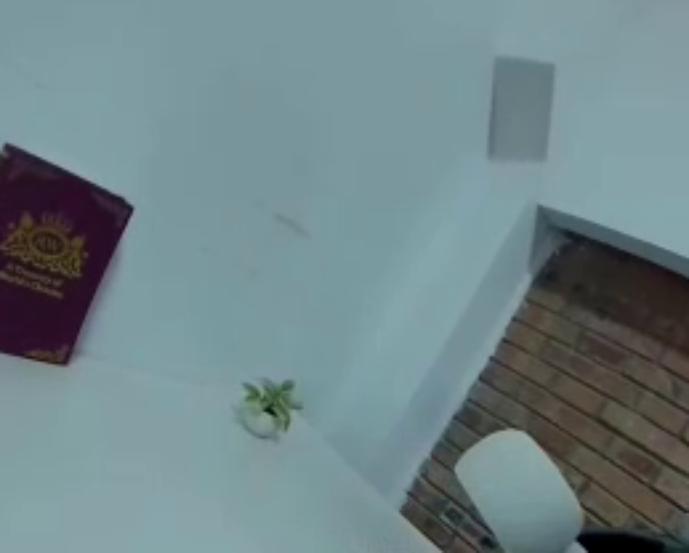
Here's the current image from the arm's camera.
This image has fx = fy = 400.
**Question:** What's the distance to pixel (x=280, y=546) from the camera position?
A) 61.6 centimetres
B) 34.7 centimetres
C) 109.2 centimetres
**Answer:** B

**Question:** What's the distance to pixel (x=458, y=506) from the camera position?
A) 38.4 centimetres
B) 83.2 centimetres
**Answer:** B

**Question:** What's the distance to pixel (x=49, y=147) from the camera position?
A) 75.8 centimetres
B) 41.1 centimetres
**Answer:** B

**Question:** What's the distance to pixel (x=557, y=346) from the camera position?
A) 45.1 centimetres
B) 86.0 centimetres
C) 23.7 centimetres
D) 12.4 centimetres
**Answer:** B

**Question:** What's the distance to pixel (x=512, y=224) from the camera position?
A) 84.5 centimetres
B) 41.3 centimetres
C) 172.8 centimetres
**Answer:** A

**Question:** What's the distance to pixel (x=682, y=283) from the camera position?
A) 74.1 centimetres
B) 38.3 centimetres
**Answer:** A

